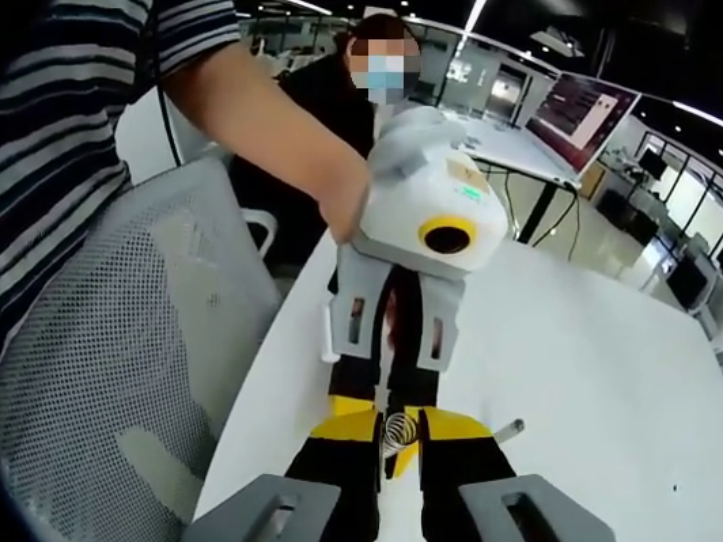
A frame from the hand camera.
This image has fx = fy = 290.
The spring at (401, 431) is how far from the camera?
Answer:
0.4 ft
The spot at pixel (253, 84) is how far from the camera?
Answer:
0.6 ft
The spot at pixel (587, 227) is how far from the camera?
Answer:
9.6 ft
